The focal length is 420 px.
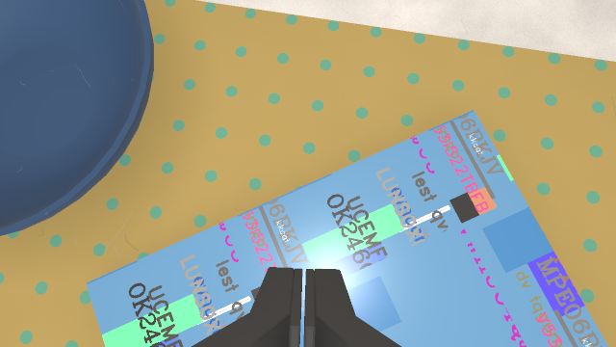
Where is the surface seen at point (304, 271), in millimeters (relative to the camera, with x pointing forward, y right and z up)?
(207, -2, -48)

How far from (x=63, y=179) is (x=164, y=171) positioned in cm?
5.2

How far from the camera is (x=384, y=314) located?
20.1 centimetres

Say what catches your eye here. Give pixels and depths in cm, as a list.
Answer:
- book (393, 245): 20.7 cm
- bowl (66, 99): 24.4 cm

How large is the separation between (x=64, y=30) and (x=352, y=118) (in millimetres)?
179

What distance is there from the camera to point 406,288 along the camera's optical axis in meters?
0.203

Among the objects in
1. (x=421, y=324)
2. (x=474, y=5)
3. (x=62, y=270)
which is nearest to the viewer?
(x=421, y=324)

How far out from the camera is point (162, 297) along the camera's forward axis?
208mm

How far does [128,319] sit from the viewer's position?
0.206m

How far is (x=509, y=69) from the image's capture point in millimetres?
238

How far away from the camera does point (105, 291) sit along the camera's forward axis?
0.210 meters

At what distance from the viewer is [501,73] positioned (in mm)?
238

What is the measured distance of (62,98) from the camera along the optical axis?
24.4 centimetres

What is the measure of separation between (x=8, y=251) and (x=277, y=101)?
16.8 cm

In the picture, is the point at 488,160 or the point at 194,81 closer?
the point at 488,160

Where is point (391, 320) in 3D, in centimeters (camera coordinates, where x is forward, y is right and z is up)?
(20.0, 3.9, -6.9)

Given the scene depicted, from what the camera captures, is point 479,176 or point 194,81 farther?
point 194,81

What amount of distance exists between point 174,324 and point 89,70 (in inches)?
5.99
